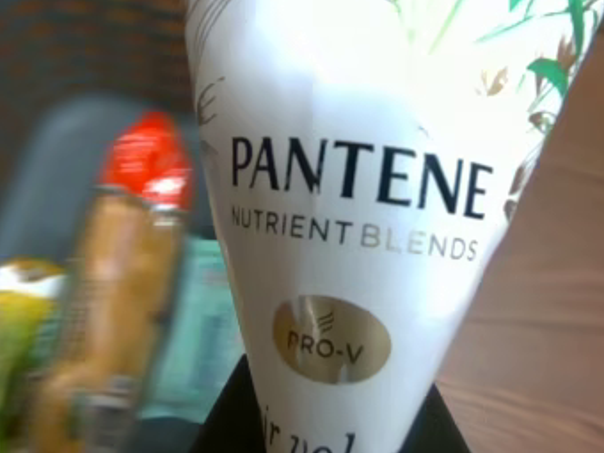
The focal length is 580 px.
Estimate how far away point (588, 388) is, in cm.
46.9
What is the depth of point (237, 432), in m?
0.064
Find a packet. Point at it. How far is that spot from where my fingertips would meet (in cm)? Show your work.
Where the fingertips would meet: at (309, 382), depth ≈ 9.5 cm
Packet: at (89, 397), depth ≈ 36.4 cm
Ahead = object depth − fingertip depth = 36.4 − 9.5 = 26.9 cm
Right of the fingertips ≈ -14.2 cm
Down from the fingertips ≈ 10.5 cm
Straight-line distance = √(ahead² + right² + down²) = √(26.9² + (-14.2)² + 10.5²) = 32.2 cm
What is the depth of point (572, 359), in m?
0.476
